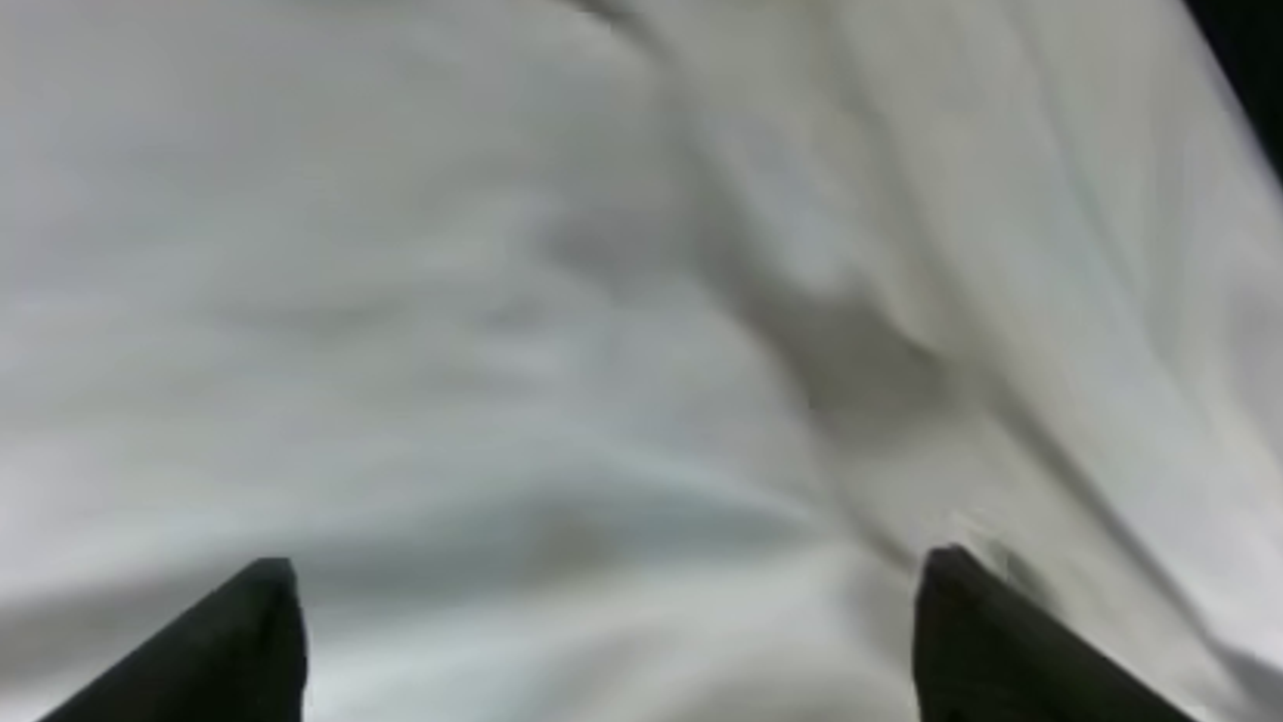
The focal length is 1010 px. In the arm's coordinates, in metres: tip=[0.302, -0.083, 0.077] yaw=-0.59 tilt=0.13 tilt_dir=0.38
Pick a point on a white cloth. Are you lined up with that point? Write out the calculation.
White cloth: at (199, 243)
Spot straight below the gripper: (567, 296)
Gap right in the picture ≈ -0.065 m
Gap up in the picture ≈ 0.011 m
Picture right, in the arm's axes = (cos(yaw), sin(yaw)) = (cos(-0.59), sin(-0.59)) = (0.831, -0.556)
Picture up, in the arm's axes = (-sin(yaw), cos(yaw)) = (0.556, 0.831)
Move = gap right × picture right + gap up × picture up = -0.065 × (0.831, -0.556) + 0.011 × (0.556, 0.831) = (-0.048, 0.045) m
New position = tip + move = (0.302, -0.083) + (-0.048, 0.045) = (0.254, -0.038) m
Distance to move = √((-0.048)² + 0.045²) = 0.066 m
Lined up (within 0.02 m)? 0.066 ≥ 0.02, so no
